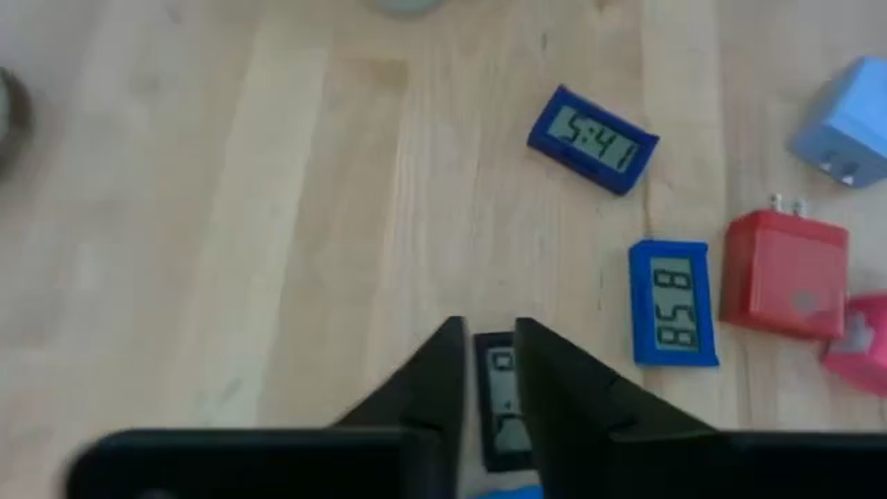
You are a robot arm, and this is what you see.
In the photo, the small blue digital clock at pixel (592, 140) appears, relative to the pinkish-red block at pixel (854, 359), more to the left.
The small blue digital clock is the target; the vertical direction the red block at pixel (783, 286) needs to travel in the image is up.
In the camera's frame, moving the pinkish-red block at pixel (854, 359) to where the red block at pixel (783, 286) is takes 1.3 in left, 1.4 in up and 0.0 in back.
